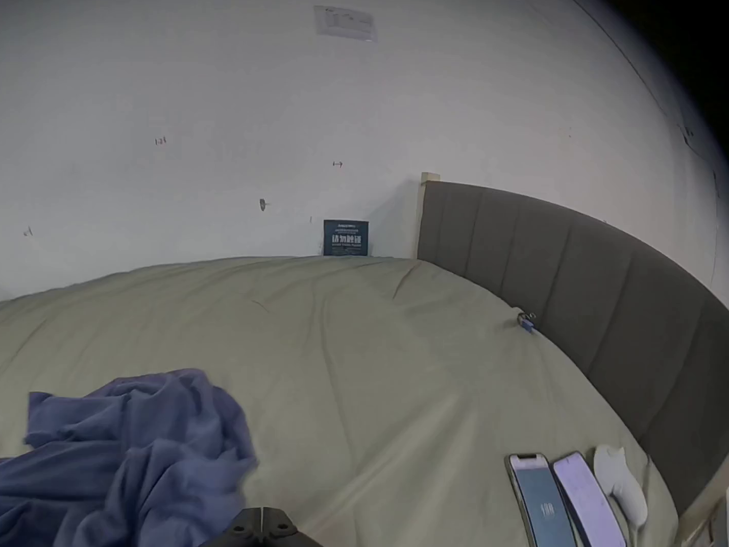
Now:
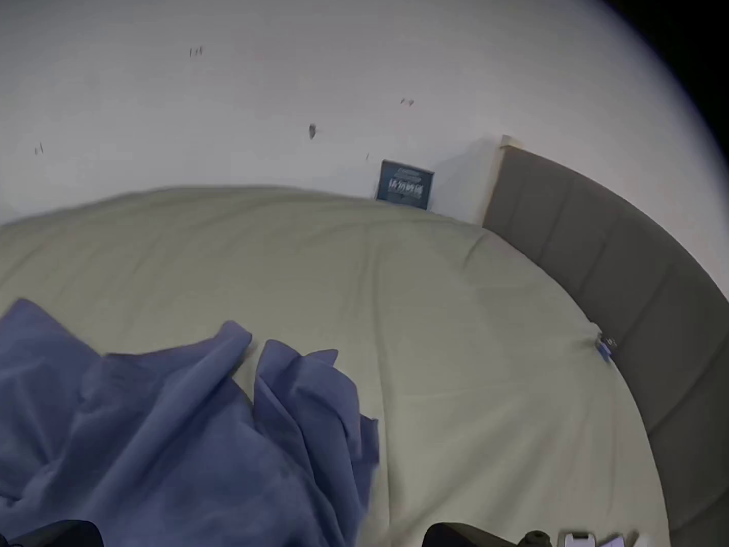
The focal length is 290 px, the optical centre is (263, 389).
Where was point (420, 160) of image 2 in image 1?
[355, 213]
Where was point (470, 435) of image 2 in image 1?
[402, 402]
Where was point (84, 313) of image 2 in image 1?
[107, 366]
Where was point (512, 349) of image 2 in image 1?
[435, 343]
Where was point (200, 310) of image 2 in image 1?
[198, 356]
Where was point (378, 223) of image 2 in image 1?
[323, 276]
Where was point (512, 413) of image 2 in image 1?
[437, 384]
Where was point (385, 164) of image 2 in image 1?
[326, 222]
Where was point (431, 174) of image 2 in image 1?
[366, 223]
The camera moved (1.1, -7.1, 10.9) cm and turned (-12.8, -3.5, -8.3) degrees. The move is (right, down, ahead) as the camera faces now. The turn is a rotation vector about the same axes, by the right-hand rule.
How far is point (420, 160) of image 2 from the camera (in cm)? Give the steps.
Match in image 1: (355, 213)
Lens distortion: too large to triangulate
Estimated depth ≈ 62.9 cm
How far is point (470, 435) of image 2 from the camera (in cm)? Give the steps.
Match in image 1: (402, 402)
Lens distortion: too large to triangulate
Estimated depth ≈ 21.3 cm
